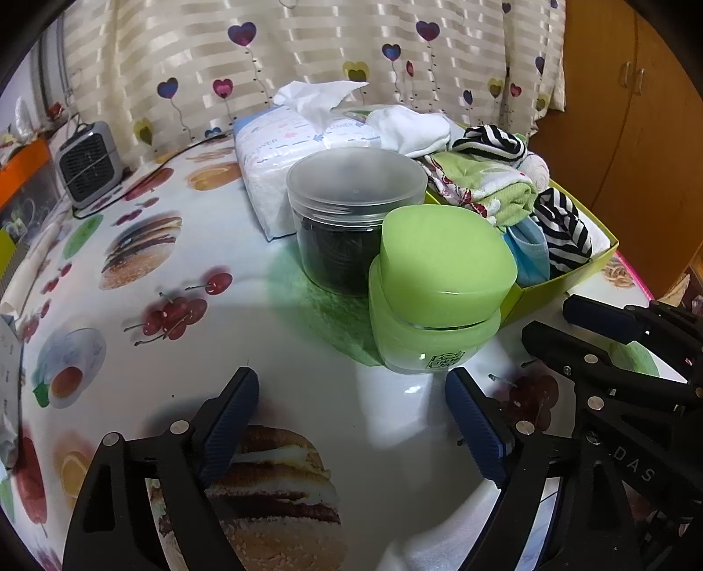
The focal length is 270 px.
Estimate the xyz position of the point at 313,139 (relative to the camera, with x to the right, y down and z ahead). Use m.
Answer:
(-0.022, -0.093, 0.138)

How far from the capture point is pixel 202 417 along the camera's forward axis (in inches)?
2.83

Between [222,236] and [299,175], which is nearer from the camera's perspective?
[299,175]

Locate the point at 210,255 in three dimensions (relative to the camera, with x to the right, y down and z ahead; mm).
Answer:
(-99, -31, 172)

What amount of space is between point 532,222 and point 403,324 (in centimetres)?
10.8

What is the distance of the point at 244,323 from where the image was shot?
0.138 meters

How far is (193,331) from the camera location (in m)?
0.134

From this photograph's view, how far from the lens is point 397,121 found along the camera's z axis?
0.157 m

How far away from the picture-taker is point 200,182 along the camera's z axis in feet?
0.815

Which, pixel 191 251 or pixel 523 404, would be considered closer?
pixel 523 404

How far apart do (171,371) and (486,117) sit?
986 mm

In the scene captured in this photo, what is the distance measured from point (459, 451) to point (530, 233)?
0.122m

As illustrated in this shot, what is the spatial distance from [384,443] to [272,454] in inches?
1.87

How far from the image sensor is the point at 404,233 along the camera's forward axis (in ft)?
0.288

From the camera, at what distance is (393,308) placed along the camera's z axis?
0.089 metres

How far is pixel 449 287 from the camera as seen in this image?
7.4cm
